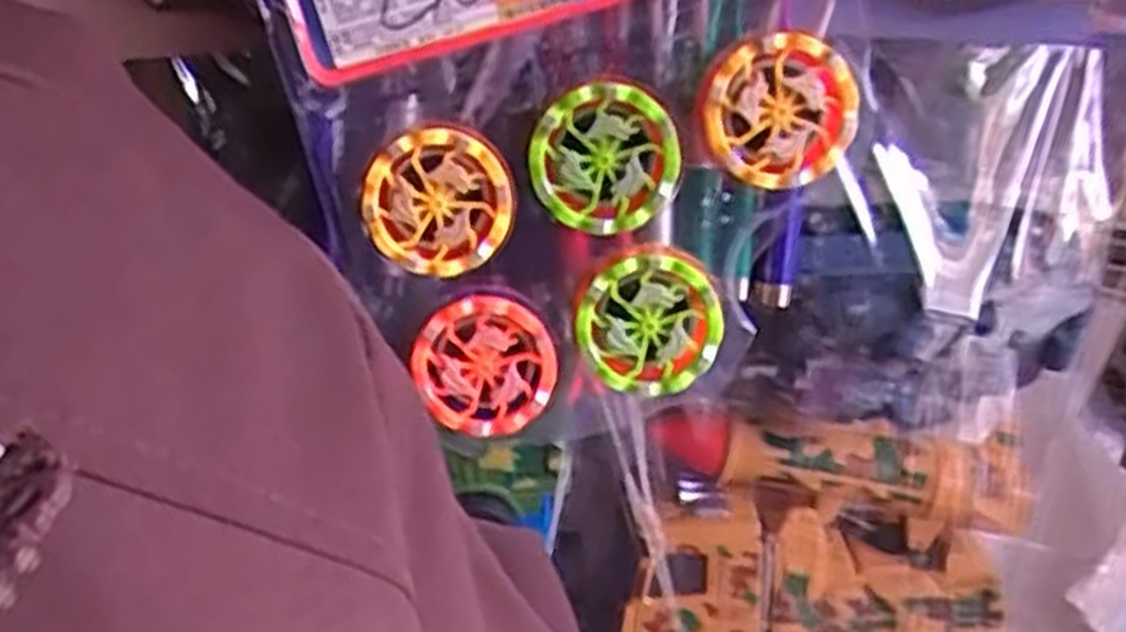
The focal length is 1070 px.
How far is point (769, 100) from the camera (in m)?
0.280
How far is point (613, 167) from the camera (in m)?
0.292
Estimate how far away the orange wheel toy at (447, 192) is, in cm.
30.4
